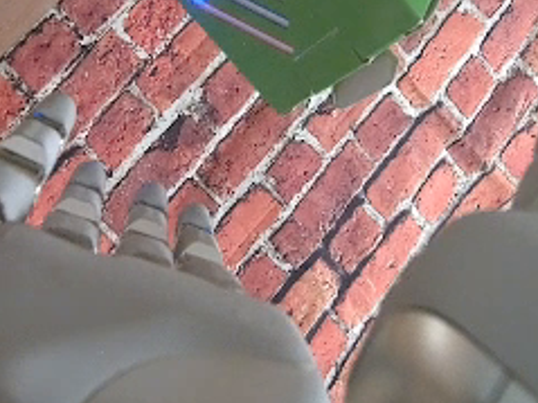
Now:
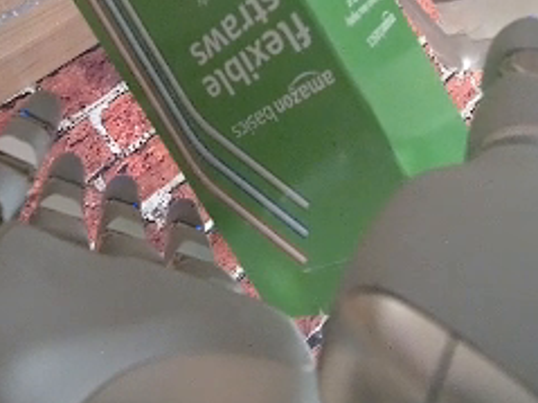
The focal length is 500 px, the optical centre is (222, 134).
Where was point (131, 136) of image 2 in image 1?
[155, 39]
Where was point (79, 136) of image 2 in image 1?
[107, 48]
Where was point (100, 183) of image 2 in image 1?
[132, 87]
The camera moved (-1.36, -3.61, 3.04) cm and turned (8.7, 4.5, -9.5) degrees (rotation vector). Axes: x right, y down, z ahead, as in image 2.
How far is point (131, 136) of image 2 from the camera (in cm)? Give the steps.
Same point in image 1: (155, 39)
Lens distortion: small, but non-square pixels can throw off triangulation
Estimated depth ≈ 64.2 cm
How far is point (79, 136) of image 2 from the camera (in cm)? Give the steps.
Same point in image 1: (107, 48)
Lens distortion: small, but non-square pixels can throw off triangulation
Estimated depth ≈ 61.7 cm
